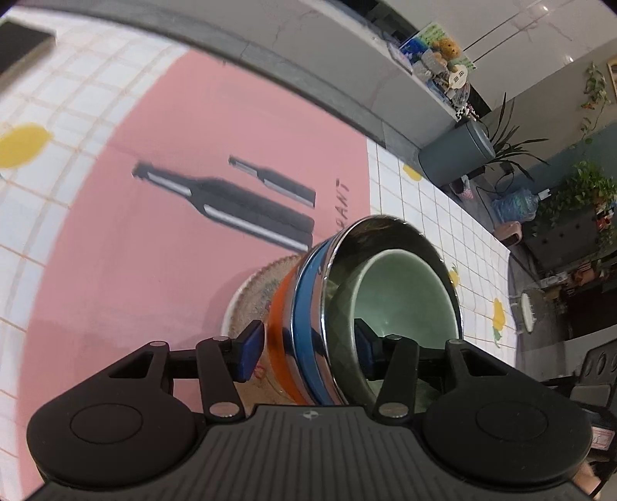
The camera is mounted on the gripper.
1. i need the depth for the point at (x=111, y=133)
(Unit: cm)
It's 18.9 centimeters away.
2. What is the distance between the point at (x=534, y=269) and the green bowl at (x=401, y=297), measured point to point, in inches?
Around 138.7 inches.
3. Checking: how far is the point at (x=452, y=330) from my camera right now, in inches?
Roughly 6.5 inches from the viewpoint.
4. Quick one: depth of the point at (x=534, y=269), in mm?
It's roughly 2586 millimeters from the lens.
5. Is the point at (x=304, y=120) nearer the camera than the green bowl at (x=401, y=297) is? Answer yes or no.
no
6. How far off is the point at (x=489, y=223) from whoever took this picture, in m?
1.894 meters.
